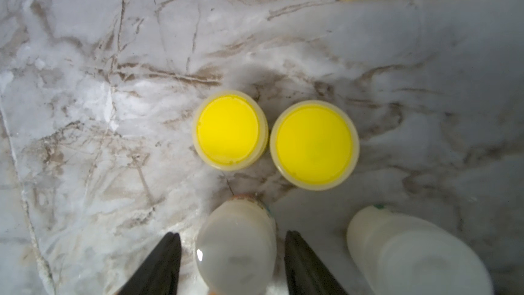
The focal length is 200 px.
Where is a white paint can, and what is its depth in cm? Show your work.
Position in the image: (237, 250)
Opposite edges: (196, 251), (277, 251)
Apparent size = 277 − 196 = 81 px
Physical size ≈ 3.4 cm
Depth = focal length × physical size / apparent size = 200 × 3.4 / 81 = 8.4 cm
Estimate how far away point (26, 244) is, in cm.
14.9
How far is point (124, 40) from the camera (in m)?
0.148
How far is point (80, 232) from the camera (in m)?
0.140
